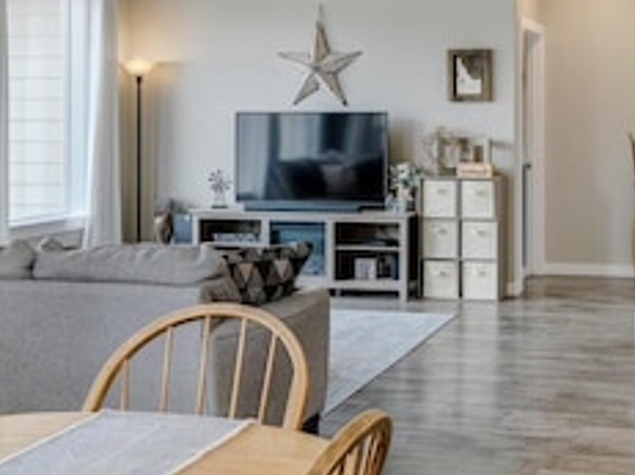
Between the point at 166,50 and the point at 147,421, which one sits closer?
the point at 147,421

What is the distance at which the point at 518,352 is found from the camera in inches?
207

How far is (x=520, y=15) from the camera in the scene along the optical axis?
6.67 meters

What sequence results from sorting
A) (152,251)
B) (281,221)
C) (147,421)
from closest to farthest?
(147,421), (152,251), (281,221)

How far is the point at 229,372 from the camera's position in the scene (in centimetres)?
356

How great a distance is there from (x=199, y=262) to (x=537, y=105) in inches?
178

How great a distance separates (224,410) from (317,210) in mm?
3646

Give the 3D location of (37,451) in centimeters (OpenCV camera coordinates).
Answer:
(-50, 39, 196)

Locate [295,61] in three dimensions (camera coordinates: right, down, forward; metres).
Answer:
(-0.16, -1.41, 7.37)

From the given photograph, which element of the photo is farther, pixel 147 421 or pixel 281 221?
pixel 281 221

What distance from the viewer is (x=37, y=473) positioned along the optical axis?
1.84m

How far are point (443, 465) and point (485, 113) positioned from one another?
12.1 ft

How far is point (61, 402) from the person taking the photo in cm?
387

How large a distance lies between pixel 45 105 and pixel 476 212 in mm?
3417

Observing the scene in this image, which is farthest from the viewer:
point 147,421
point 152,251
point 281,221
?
point 281,221

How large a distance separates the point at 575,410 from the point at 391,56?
12.0 feet

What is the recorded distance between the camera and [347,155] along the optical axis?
7077 millimetres

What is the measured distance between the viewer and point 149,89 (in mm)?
7928

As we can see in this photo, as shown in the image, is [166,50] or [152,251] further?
[166,50]

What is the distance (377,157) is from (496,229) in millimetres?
1060

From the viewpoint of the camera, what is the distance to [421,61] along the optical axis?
6.93 m

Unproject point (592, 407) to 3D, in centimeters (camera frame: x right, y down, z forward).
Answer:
(127, 79, 420)

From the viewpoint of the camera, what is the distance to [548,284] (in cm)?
735
